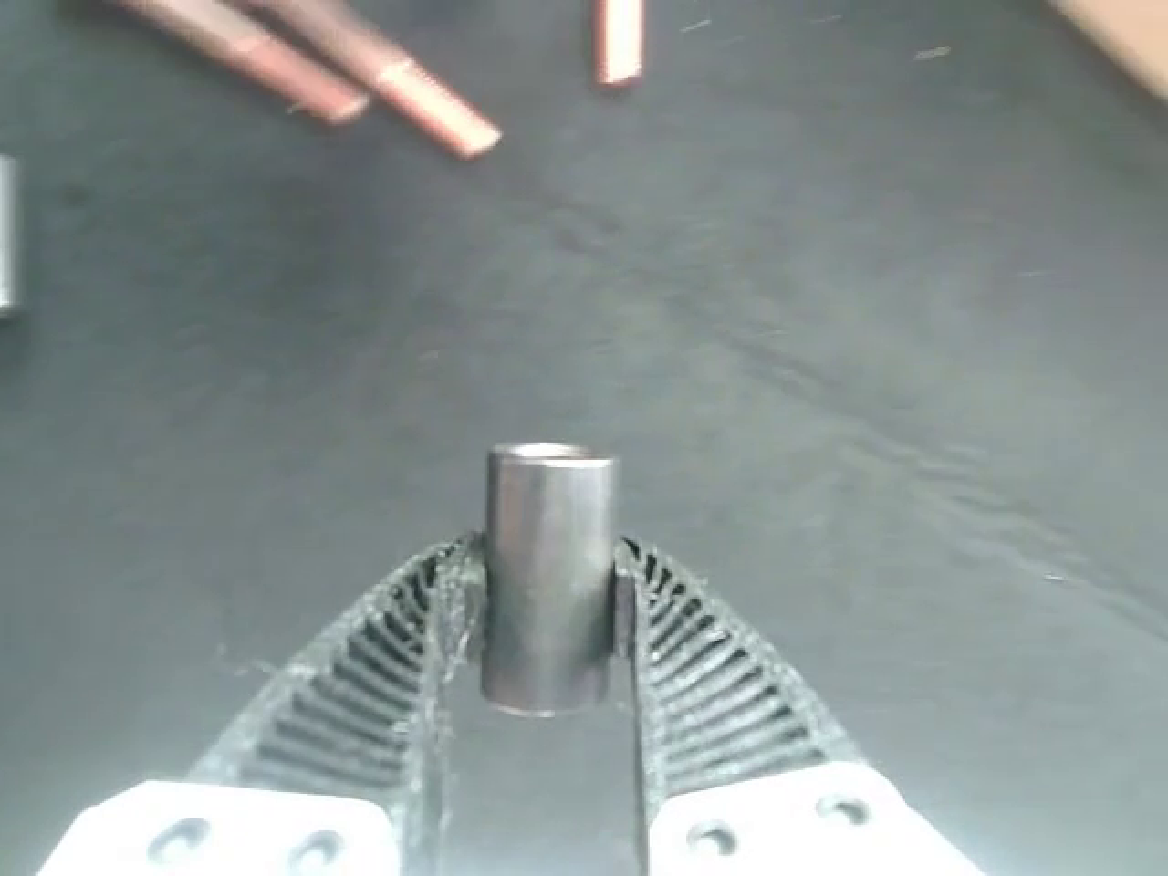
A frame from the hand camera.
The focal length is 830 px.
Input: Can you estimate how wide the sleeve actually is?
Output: 0.018 m
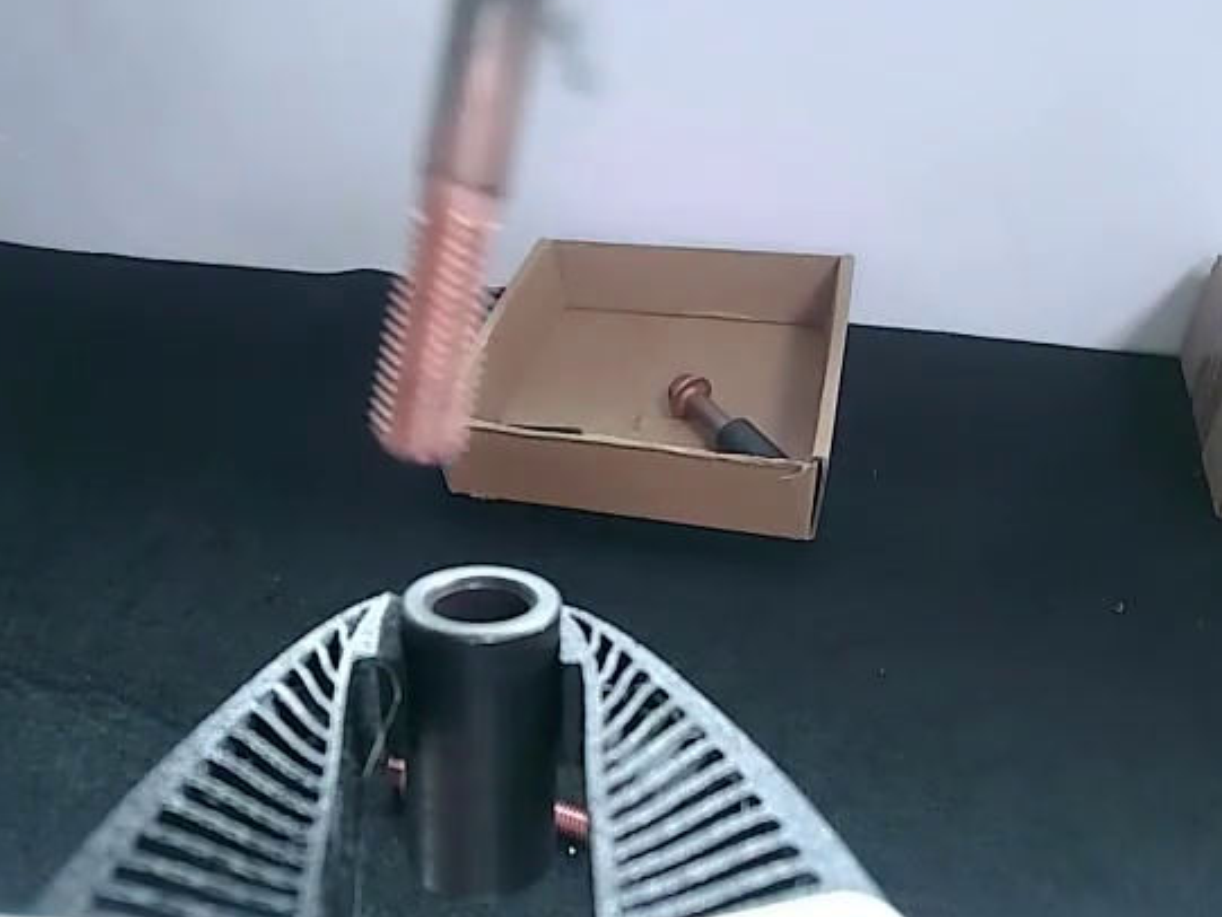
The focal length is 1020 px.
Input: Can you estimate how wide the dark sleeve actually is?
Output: 0.019 m
